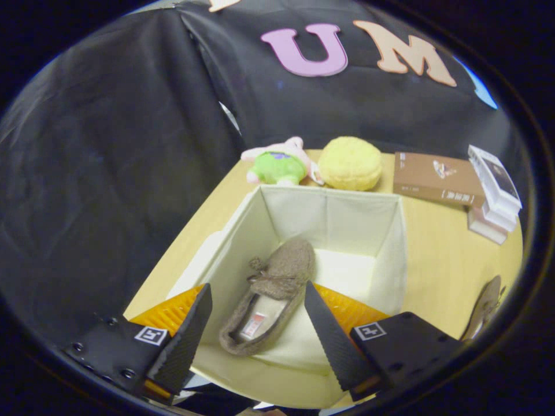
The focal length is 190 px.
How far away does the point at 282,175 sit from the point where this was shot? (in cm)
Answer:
47.9
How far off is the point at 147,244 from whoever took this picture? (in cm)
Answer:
52.3
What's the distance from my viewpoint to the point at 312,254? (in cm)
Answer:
28.2
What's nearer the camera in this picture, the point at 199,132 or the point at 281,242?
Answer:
point at 281,242
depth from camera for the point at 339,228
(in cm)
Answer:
27.3
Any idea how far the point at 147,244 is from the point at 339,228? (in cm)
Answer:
59.6
